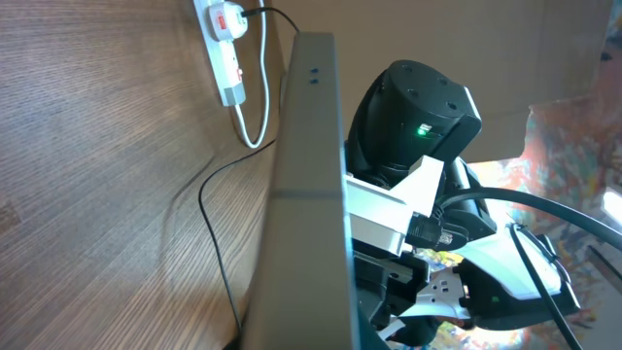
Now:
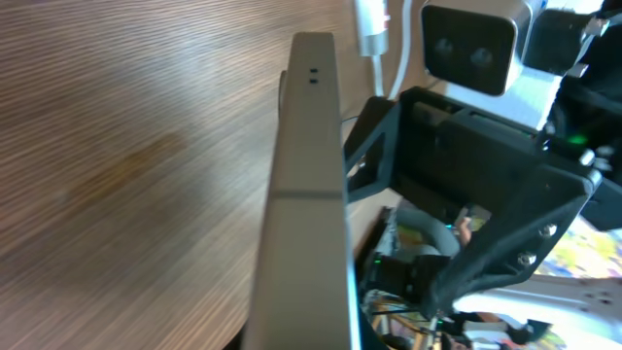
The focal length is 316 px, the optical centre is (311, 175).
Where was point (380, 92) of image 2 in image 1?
[247, 137]
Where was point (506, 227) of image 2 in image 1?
moved
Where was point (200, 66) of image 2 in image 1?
[30, 135]
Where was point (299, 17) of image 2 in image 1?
[148, 76]
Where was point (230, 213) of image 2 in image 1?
[89, 283]
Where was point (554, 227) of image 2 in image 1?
moved
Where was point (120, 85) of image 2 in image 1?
out of view
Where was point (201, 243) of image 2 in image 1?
[51, 325]
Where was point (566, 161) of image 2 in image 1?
moved
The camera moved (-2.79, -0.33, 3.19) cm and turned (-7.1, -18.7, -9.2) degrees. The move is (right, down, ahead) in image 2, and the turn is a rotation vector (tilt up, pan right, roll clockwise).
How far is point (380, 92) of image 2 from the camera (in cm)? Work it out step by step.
In image 1: (247, 137)
Lens distortion: small
Without the rotation = (247, 137) rotated by (7.1, 18.7, 9.2) degrees = (361, 95)
Shift in x = 361 - 380 = -19 px
Pixels from centre = 361 - 311 = 50 px
Depth = (focal length * move right - pixels from centre * move ahead) / shift = (316 * (-2.79) - 50 * 3.19) / (-19) = (-881.64 - 159.5) / (-19) = -1041.14 / (-19) = 54.8 cm
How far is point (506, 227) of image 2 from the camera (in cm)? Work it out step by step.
In image 1: it moved, so can't triangulate
Estimated depth ≈ 13.3 cm
